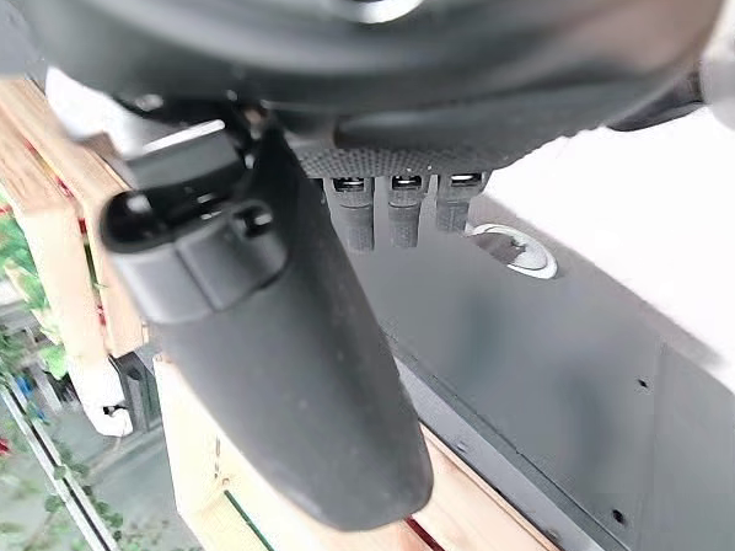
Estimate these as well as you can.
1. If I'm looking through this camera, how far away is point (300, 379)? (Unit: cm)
The depth is 7cm.
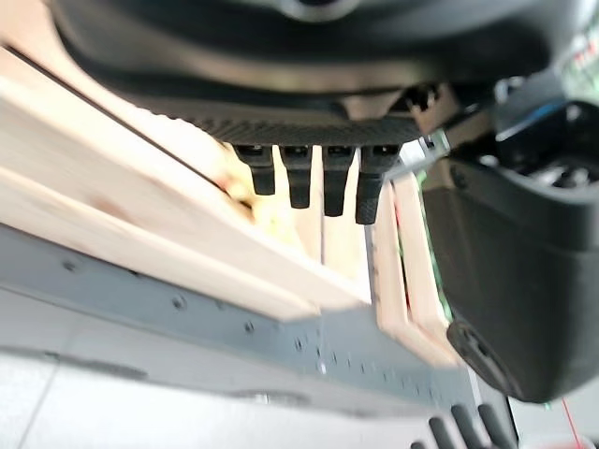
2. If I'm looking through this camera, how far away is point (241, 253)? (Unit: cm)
The depth is 24cm.
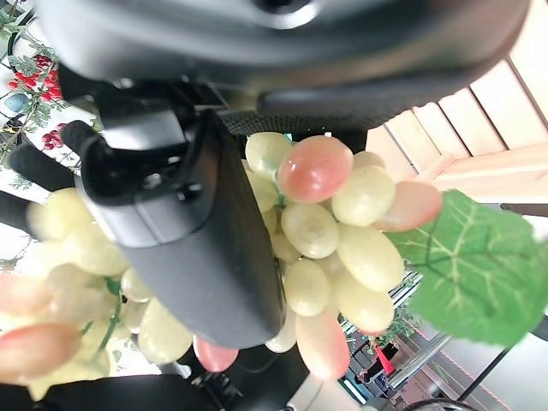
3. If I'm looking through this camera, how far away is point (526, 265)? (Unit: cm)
The depth is 11cm.
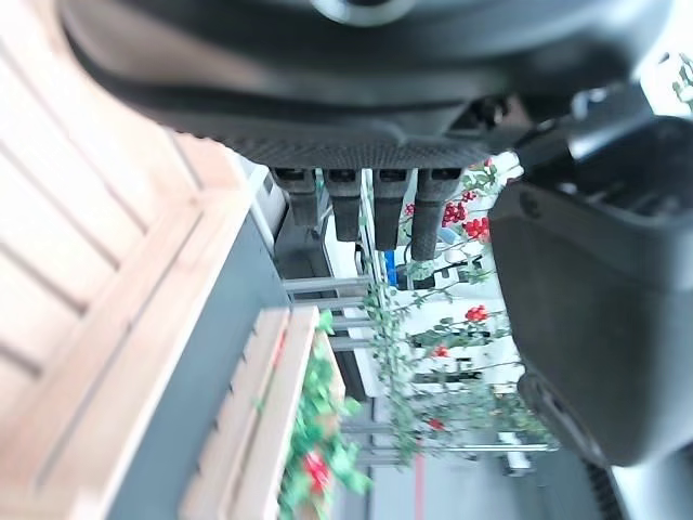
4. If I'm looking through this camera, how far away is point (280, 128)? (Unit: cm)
The depth is 6cm.
